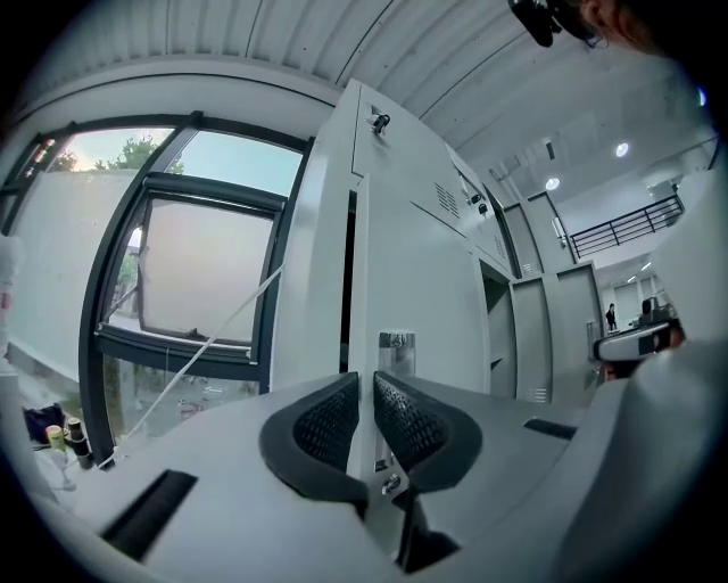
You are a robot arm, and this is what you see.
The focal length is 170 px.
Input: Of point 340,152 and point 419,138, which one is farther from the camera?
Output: point 419,138
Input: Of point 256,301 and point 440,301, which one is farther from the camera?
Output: point 256,301
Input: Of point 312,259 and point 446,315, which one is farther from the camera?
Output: point 446,315
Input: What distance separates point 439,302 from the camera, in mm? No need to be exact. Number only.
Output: 188
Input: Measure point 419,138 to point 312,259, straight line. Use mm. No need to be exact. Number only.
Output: 443
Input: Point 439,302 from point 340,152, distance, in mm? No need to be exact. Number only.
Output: 223
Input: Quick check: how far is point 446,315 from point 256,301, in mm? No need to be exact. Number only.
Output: 799
